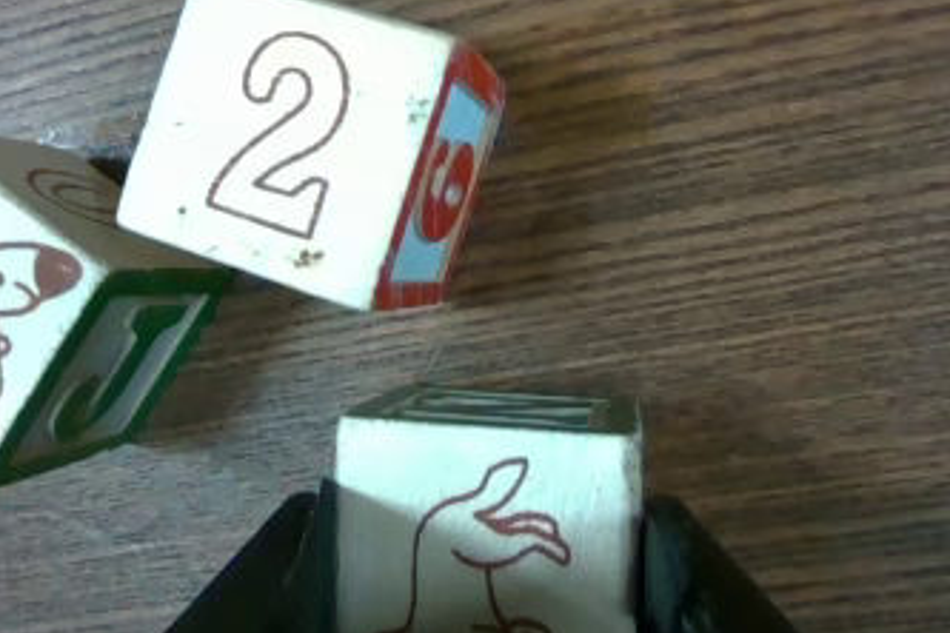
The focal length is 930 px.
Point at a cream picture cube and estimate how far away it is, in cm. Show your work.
Position in the image: (486, 474)
Edges: (340, 550), (634, 550)
Size in pixels = 634 - 340 = 294 px
True size ≈ 2.7 cm
Depth = focal length · true size / size in pixels = 930 · 2.7 / 294 = 8.5 cm
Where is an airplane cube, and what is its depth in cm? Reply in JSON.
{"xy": [4, 317], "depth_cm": 9.8}
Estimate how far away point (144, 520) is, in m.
0.13
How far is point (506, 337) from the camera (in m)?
0.12
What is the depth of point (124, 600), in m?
0.12
